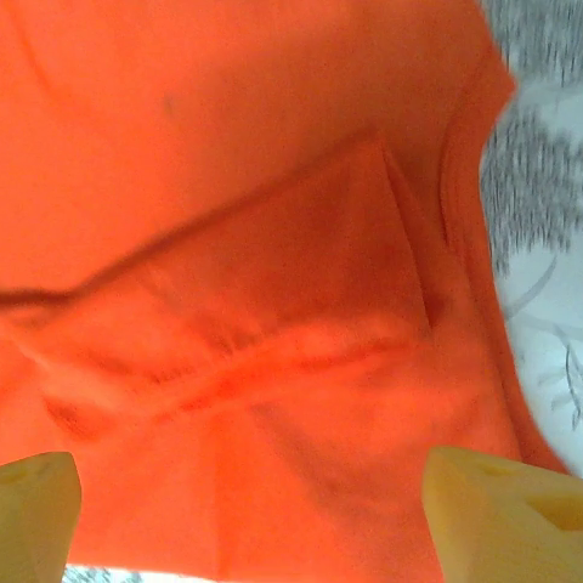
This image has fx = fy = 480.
The remaining forward travel before the fingers are even with the orange cloth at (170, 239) is 12 cm.
The side of the gripper that the orange cloth is on is the left.
